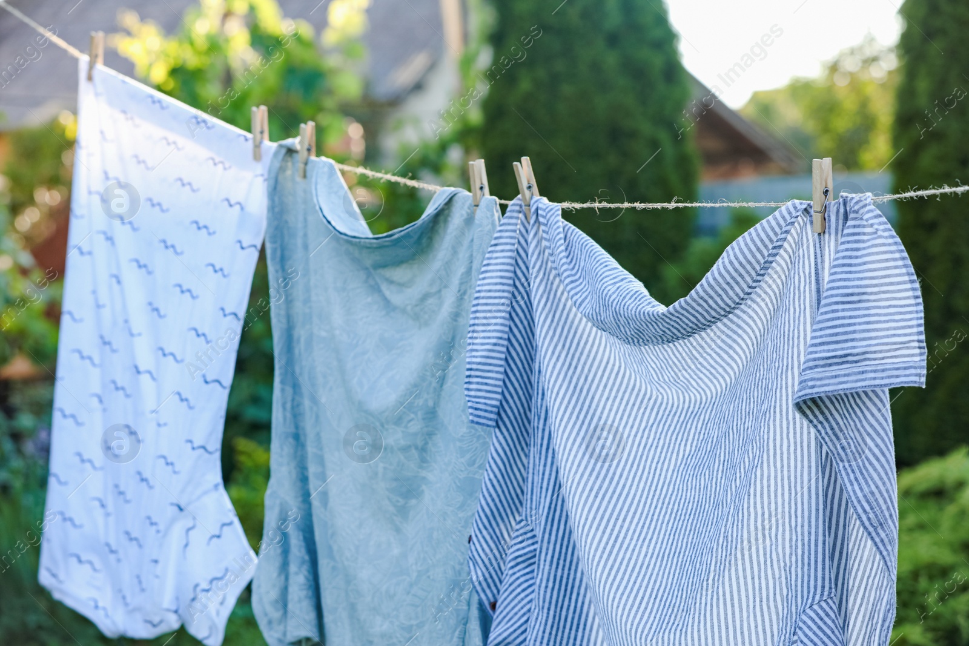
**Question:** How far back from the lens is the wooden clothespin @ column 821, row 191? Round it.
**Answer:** 45 in from the camera.

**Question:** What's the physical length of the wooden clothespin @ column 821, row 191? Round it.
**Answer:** Around 3 in, longest side.

